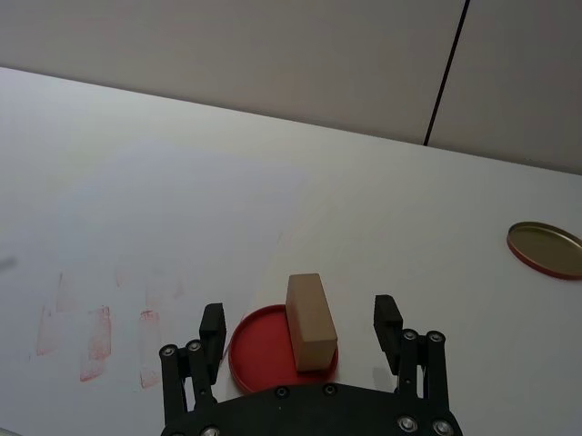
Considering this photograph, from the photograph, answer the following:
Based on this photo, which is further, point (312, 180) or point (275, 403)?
point (312, 180)

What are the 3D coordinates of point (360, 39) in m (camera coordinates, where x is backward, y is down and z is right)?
(-0.424, -0.213, 0.081)

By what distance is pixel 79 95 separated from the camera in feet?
1.685

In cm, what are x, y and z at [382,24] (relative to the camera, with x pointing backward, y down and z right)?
(-41.0, -22.3, 10.3)

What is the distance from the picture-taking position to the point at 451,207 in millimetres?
345

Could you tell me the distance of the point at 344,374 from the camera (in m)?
0.204

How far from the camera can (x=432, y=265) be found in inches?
11.13

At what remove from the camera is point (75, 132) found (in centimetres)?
42.1

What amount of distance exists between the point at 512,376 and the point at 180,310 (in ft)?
0.684

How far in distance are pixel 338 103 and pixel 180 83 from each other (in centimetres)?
23.4

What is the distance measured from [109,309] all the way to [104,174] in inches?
6.89

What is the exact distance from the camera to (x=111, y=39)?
50.9 centimetres

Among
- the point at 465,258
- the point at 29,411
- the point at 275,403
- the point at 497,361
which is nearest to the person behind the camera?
the point at 275,403

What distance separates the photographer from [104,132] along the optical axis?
0.425 meters

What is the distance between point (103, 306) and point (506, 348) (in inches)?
10.32

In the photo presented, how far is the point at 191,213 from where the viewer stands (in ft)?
1.034

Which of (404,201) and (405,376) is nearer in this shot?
(405,376)

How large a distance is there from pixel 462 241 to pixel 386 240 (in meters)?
0.068

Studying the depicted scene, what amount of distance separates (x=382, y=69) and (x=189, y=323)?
1.221 feet

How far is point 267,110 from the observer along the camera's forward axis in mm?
506

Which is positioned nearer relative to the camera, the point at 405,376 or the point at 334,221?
the point at 405,376

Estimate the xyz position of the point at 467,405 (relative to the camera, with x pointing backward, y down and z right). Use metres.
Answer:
(-0.194, 0.103, 0.096)

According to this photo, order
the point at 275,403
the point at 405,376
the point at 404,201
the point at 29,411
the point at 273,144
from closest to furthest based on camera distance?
1. the point at 275,403
2. the point at 405,376
3. the point at 29,411
4. the point at 404,201
5. the point at 273,144
